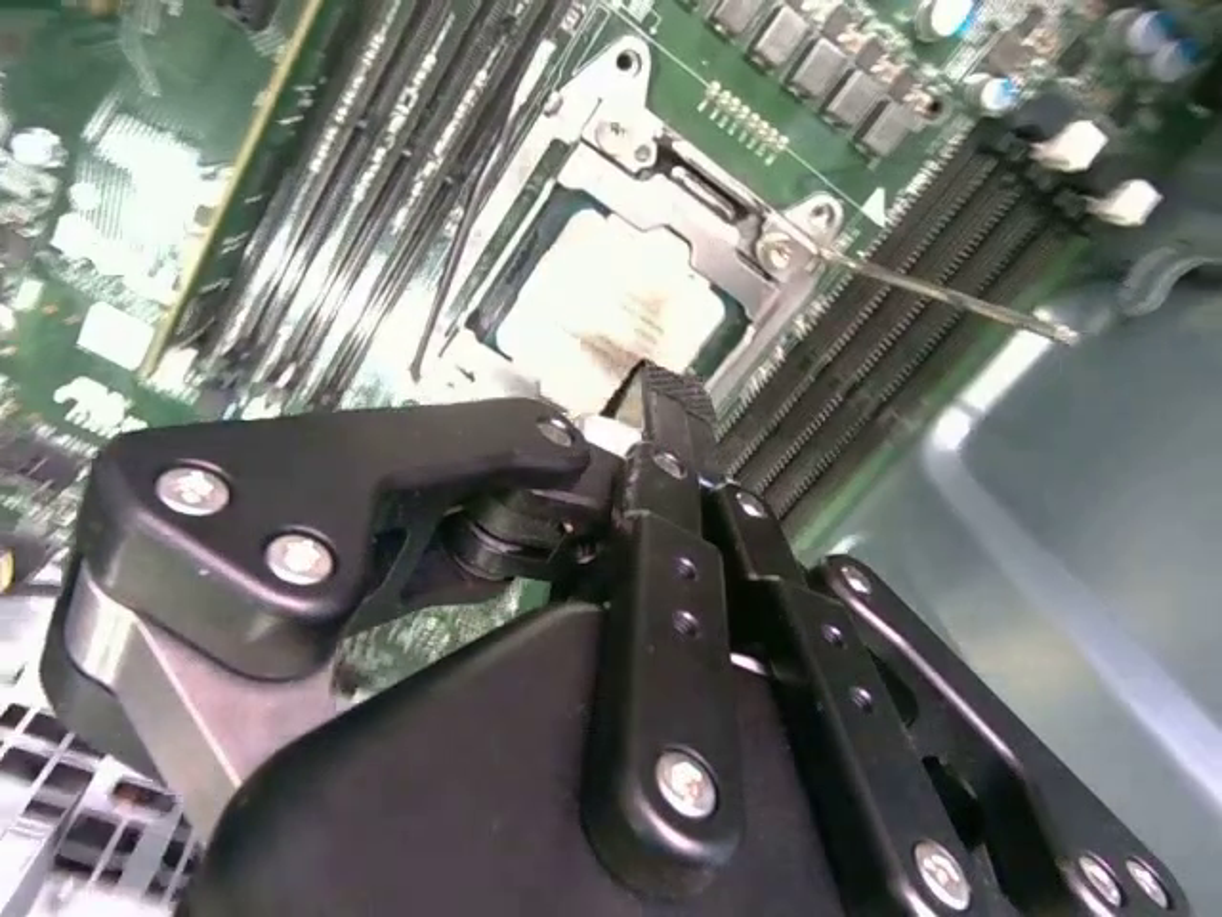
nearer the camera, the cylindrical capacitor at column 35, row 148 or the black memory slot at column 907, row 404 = The cylindrical capacitor
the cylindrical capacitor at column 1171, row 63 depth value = 6.3 inches
